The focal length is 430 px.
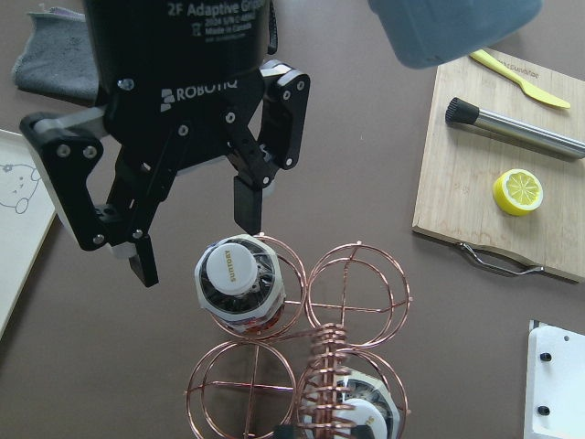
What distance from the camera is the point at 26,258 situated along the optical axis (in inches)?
17.98

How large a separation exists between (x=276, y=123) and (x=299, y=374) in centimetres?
31.2

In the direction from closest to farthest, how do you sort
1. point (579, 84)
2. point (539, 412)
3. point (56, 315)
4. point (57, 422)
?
point (57, 422) → point (56, 315) → point (539, 412) → point (579, 84)

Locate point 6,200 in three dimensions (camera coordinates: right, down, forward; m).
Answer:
(-0.321, -0.024, 0.475)

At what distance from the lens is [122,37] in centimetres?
16.1

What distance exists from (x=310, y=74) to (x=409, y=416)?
0.456 metres

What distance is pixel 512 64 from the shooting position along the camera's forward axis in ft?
2.181

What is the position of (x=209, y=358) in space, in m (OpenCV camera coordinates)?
(-0.089, 0.146, 0.454)

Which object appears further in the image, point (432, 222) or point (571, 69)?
point (571, 69)

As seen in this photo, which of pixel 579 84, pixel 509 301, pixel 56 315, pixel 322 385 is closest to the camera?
pixel 322 385

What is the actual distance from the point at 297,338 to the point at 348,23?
0.473 m

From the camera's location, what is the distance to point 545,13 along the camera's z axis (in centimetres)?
73.0

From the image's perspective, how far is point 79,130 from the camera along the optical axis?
0.171m

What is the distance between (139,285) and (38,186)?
16.6 cm

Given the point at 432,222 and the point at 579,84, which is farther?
the point at 579,84

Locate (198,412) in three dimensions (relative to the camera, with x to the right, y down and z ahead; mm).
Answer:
(-96, 195, 435)

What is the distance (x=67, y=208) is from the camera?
18.3cm

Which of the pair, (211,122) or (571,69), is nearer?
(211,122)

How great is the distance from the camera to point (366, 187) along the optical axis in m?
0.556

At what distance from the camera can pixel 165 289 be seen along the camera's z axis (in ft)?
1.546

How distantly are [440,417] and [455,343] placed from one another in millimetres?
85

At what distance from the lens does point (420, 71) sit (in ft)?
2.094

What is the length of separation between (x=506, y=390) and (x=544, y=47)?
1.811 feet
